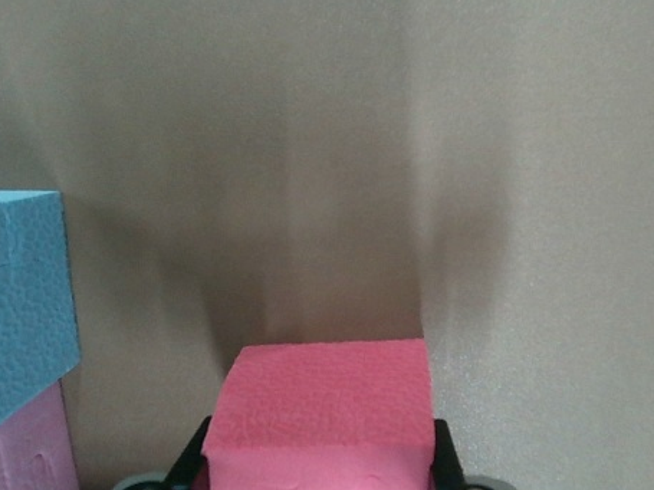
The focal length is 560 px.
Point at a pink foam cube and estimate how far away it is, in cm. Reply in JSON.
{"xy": [321, 440], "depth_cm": 13.0}
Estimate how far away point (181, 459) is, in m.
0.13
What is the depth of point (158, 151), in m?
0.17
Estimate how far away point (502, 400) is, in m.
0.19
